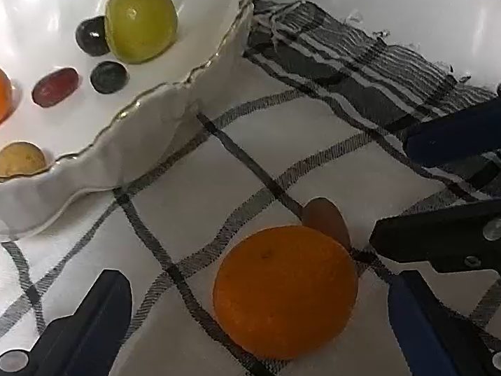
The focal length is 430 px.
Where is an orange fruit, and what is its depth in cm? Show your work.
Location: (285, 289)
Edges: (213, 292), (356, 292)
Size in pixels = 356 - 213 = 143 px
Physical size ~ 4.5 cm
Distance = focal length * physical size / size in pixels = 430 * 4.5 / 143 = 13.5 cm
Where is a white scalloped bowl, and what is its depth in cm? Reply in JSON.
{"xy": [17, 21], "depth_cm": 29.2}
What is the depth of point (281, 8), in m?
0.299
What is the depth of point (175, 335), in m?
0.146
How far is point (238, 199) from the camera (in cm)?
19.0
